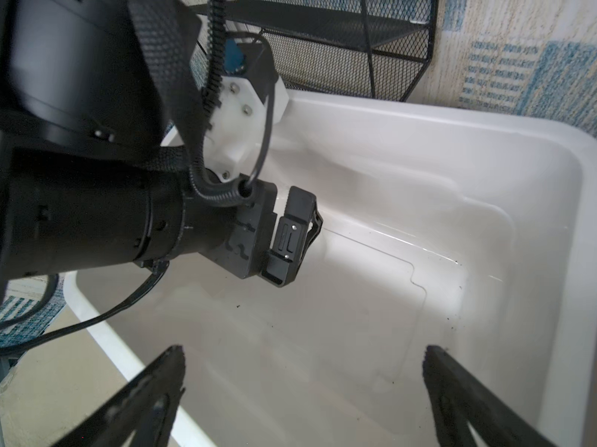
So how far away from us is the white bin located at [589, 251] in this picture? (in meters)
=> 0.110 meters from the camera.
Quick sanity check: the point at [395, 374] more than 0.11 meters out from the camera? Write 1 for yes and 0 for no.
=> 1
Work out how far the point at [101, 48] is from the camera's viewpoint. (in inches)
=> It's 3.3 inches away.
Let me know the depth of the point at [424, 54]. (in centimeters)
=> Maybe 30.3 centimeters.
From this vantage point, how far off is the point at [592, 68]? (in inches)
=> Around 9.5 inches.
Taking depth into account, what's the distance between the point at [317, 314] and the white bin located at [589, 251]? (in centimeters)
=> Around 24.0 centimeters.
